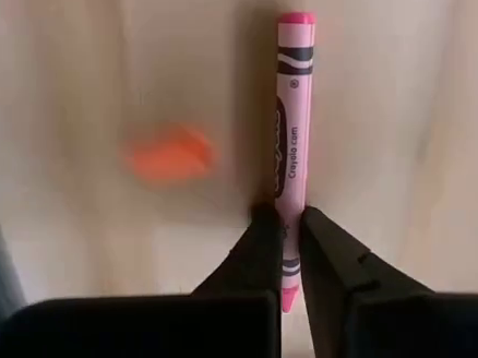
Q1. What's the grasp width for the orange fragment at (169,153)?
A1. About 1.7 cm

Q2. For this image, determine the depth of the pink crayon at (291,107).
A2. About 8.7 cm

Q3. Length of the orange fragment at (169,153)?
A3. About 2.4 cm

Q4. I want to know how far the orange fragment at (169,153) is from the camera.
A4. About 9.9 cm

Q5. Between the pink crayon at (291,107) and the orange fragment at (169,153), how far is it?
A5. About 3.7 cm

